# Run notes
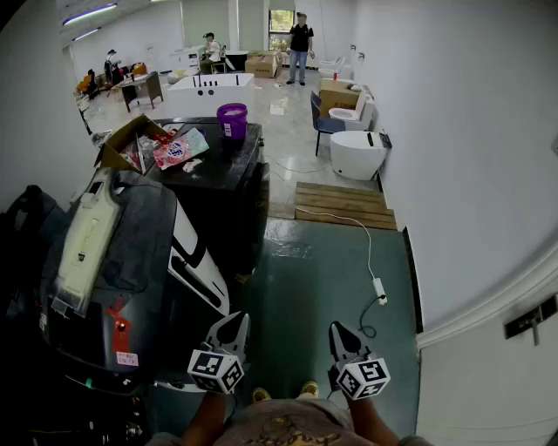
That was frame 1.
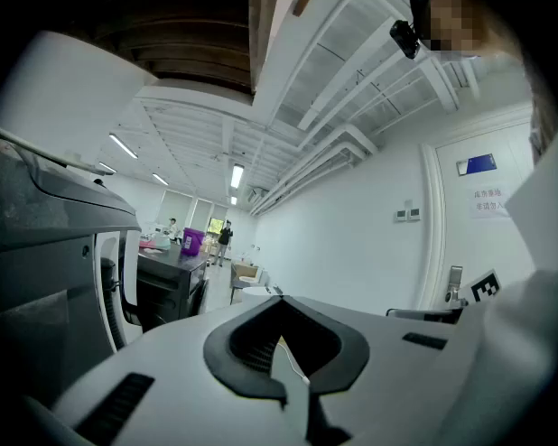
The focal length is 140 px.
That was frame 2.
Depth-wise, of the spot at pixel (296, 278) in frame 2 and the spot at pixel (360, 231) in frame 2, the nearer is the spot at pixel (360, 231) in frame 2.
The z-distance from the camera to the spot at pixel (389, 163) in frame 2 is 1.1 metres.
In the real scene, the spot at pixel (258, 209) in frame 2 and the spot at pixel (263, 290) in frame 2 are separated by 2.9 metres, point to point.
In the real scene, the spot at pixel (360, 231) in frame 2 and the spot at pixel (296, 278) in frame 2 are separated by 1.3 metres, point to point.
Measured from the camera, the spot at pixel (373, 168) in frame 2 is 1.3 metres away.
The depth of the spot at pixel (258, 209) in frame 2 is 4.7 metres.
